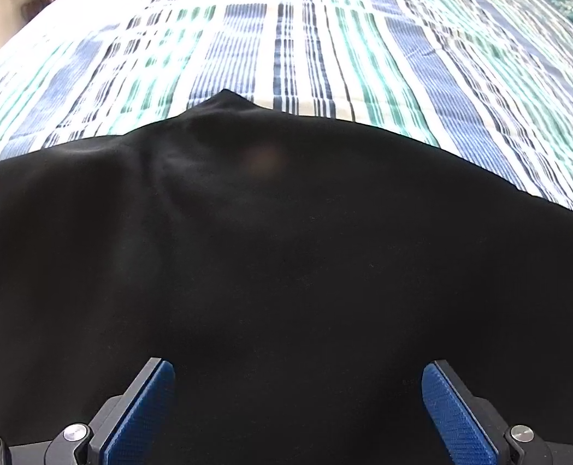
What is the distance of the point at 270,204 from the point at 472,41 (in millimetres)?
462

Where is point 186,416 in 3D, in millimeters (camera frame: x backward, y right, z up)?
(-126, -44, -78)

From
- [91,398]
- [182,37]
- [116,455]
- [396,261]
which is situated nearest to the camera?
[116,455]

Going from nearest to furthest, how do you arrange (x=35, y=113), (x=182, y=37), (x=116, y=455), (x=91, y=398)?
(x=116, y=455)
(x=91, y=398)
(x=35, y=113)
(x=182, y=37)

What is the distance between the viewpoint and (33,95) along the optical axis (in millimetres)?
295

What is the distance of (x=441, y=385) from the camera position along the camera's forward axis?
91mm

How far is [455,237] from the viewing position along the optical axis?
178 millimetres

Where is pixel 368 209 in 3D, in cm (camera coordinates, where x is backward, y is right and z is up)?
(-18.2, 4.5, 1.3)

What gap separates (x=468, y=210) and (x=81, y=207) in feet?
0.74

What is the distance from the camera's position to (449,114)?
0.887ft

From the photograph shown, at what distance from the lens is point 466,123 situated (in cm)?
26.8

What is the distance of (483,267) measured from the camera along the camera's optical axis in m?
0.17

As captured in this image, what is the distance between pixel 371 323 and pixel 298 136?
0.11 m

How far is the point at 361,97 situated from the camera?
10.56 inches

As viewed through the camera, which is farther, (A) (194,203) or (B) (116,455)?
(A) (194,203)

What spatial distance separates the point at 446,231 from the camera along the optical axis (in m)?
0.18

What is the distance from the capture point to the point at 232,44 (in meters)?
0.32

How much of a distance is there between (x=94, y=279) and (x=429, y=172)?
193mm

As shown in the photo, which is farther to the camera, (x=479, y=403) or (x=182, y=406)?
(x=182, y=406)

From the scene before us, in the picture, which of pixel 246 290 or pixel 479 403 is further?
pixel 246 290

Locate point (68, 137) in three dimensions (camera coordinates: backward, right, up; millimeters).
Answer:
(-244, -190, 88)

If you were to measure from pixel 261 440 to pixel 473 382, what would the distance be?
0.346ft

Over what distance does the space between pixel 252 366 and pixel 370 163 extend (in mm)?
128
